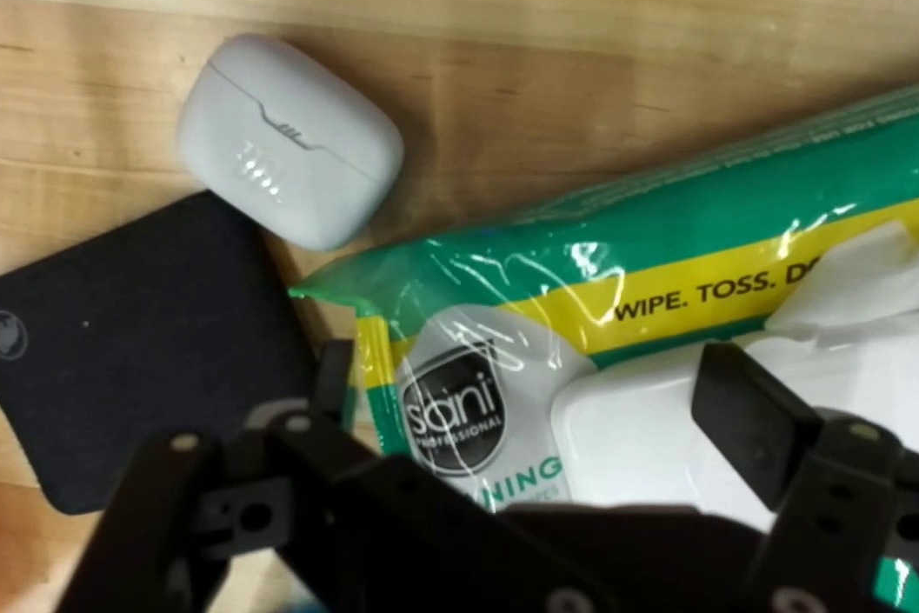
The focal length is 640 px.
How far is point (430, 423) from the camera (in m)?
0.163
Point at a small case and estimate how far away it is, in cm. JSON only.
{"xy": [289, 144], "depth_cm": 17.7}
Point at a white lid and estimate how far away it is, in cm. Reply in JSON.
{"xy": [629, 422], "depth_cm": 15.6}
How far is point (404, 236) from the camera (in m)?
0.211
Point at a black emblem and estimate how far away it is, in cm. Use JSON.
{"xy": [456, 409], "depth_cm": 16.1}
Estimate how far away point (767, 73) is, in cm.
18.4
